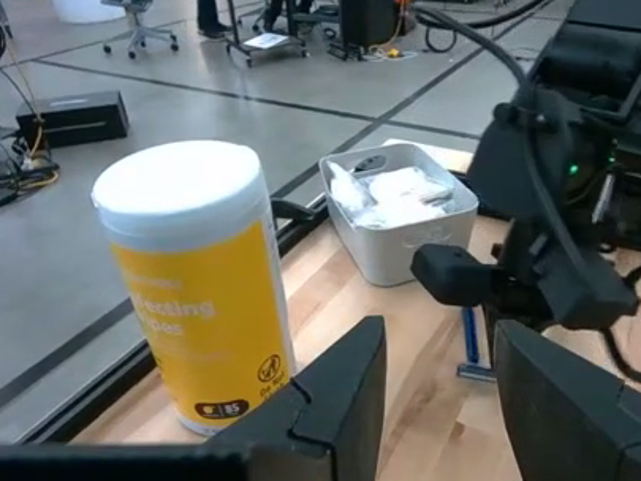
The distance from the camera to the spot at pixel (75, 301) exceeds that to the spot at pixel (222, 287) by 1.6 m.
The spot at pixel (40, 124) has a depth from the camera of 3.1 m.
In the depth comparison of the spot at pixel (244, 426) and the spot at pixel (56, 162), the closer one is the spot at pixel (244, 426).
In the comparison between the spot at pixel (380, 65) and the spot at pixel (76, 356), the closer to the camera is the spot at pixel (76, 356).
